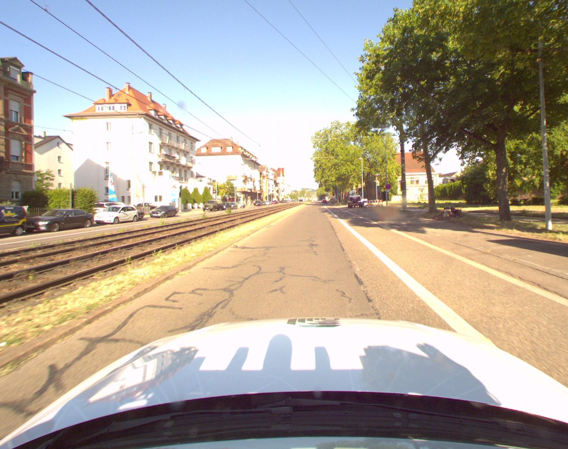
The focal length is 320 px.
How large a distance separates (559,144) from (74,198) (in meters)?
41.4

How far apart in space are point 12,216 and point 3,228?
96 cm

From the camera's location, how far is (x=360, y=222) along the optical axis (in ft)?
67.9

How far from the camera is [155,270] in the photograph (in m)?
6.93

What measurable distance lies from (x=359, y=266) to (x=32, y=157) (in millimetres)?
38594

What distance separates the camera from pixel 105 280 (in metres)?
6.34

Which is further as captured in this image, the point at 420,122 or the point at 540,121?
the point at 420,122

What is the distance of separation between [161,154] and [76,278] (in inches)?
2197

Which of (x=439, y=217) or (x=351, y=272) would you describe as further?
(x=439, y=217)

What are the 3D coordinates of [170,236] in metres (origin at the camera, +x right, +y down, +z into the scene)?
(-4.80, 0.47, 14.44)

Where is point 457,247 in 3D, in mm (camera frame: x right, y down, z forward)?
(5405, 701, 9656)

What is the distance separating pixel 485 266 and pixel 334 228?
31.4 ft

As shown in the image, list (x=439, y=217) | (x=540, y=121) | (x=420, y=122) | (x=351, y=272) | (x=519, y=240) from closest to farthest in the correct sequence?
(x=351, y=272) → (x=519, y=240) → (x=540, y=121) → (x=439, y=217) → (x=420, y=122)

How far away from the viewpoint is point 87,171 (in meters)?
55.2

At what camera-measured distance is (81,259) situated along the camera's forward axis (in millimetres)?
9276

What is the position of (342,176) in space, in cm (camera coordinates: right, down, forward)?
(1221, -979, 6465)

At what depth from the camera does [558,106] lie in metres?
13.2

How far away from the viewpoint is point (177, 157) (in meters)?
65.3

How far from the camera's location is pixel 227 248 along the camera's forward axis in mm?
10330

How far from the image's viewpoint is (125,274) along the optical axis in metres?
6.84

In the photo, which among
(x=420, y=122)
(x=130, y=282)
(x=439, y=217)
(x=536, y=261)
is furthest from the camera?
(x=420, y=122)

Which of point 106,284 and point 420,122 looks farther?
point 420,122

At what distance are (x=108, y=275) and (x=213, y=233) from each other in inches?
352
